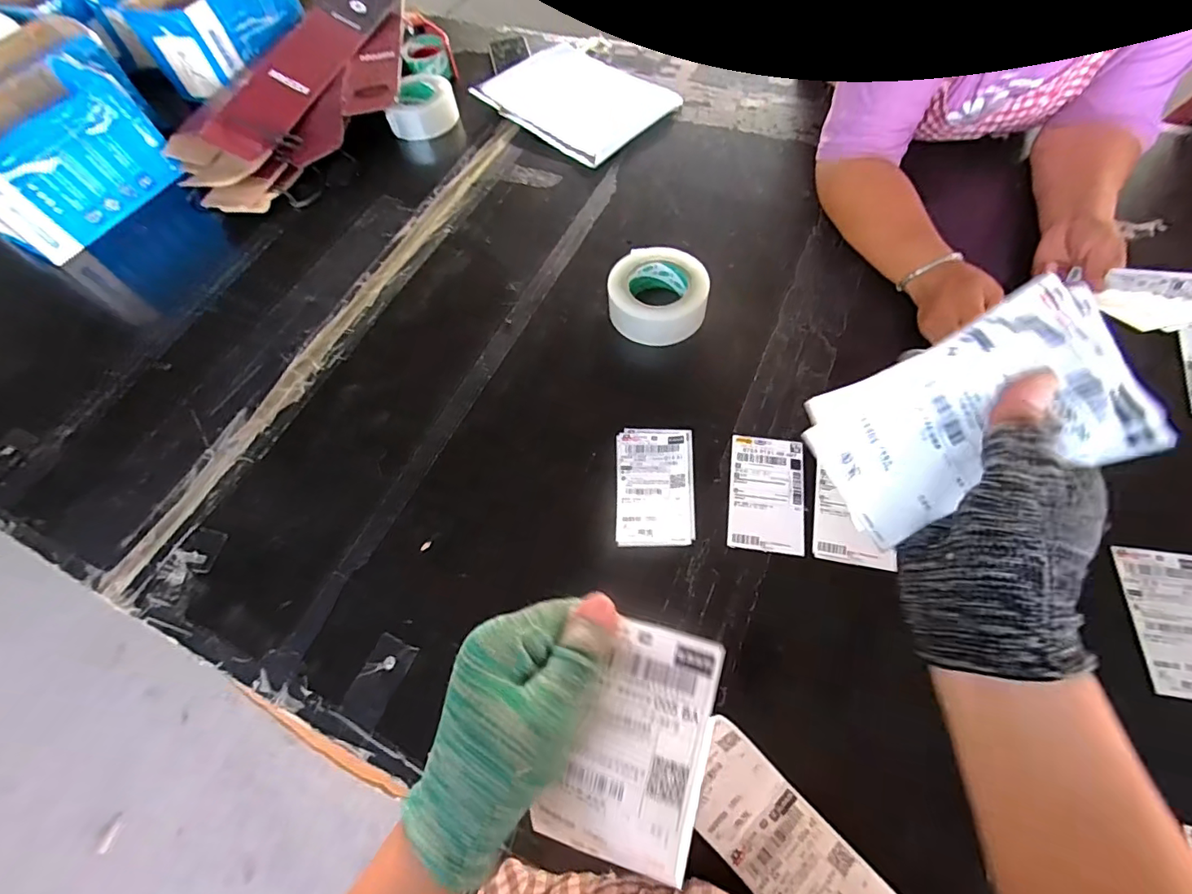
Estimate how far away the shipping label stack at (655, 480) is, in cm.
59.6
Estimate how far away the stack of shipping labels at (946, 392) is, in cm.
24.6
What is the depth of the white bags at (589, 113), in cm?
98.3
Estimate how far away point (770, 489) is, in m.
0.59
